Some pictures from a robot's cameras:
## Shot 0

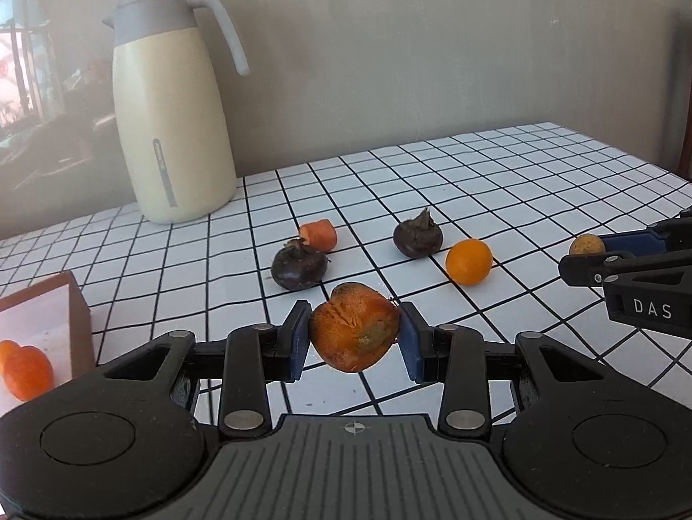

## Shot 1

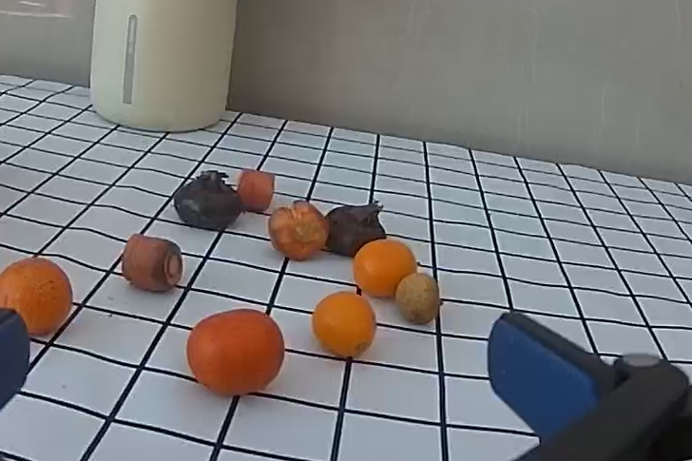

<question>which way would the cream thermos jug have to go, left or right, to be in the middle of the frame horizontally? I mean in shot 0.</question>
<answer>right</answer>
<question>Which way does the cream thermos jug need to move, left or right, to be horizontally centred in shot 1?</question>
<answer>right</answer>
